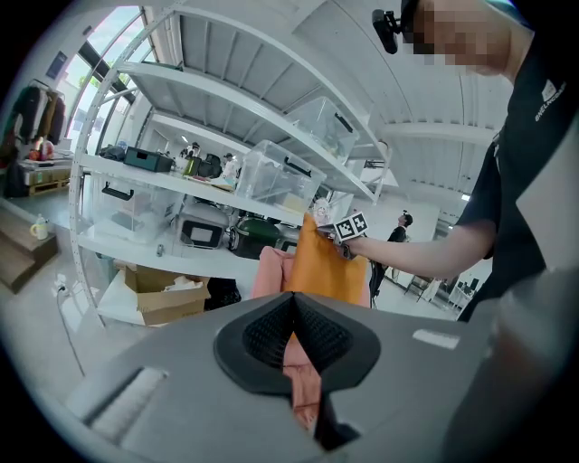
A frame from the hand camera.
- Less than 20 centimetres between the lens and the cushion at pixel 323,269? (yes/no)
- No
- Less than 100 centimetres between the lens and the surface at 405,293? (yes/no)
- No
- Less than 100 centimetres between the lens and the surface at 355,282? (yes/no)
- Yes
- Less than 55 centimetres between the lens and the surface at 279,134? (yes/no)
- No
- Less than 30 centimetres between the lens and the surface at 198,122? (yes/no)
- No
